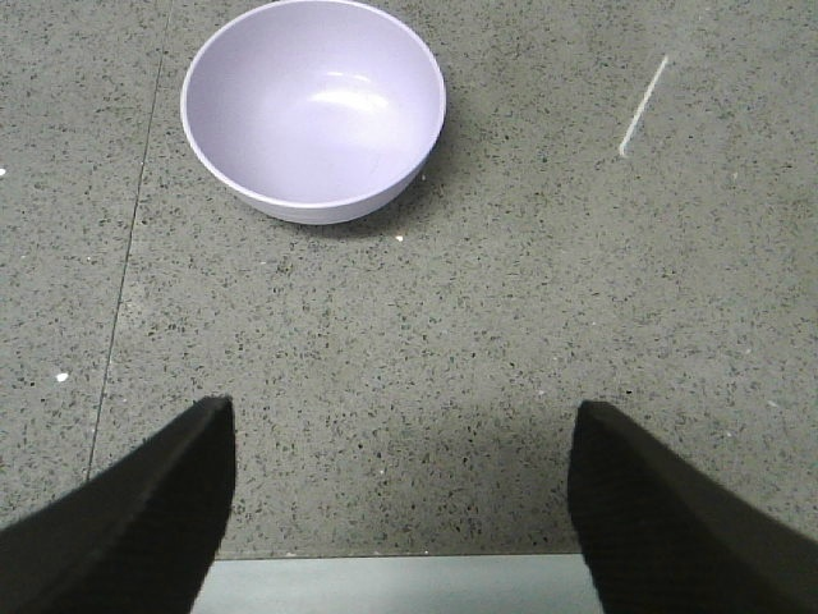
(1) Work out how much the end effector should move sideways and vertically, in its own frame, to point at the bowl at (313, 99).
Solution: 5.2 centimetres to the left, then 3.9 centimetres up
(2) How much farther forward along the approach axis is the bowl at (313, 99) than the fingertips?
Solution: About 28.7 centimetres
